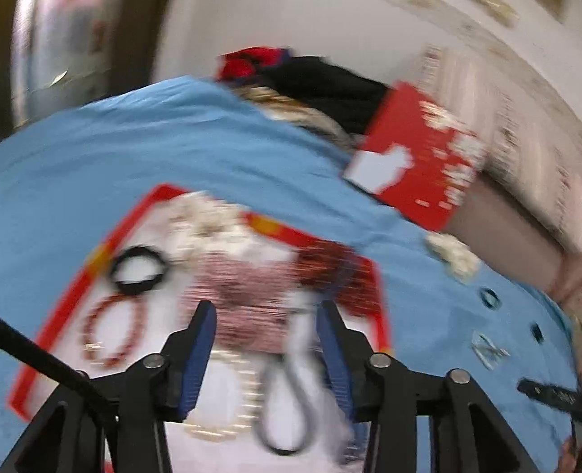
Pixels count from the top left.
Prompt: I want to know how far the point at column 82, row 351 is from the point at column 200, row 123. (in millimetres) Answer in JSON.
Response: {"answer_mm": 439}

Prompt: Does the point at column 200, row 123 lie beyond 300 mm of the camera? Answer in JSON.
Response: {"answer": true}

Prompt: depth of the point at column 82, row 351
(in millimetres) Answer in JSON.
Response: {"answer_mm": 141}

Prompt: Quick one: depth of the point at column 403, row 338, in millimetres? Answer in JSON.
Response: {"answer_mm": 287}

